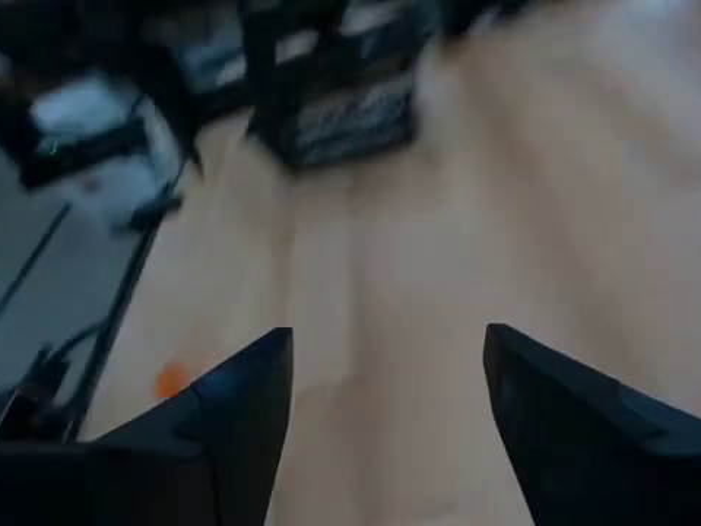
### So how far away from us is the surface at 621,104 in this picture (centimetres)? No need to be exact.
37 centimeters

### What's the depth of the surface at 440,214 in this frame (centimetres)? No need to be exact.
35 centimeters

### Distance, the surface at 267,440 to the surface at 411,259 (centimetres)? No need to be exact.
25 centimeters

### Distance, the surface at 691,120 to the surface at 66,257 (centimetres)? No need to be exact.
216 centimeters

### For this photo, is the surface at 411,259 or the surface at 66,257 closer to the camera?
the surface at 411,259

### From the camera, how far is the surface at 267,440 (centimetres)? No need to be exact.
9 centimeters

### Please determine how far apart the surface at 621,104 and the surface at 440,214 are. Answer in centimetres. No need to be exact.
17 centimeters

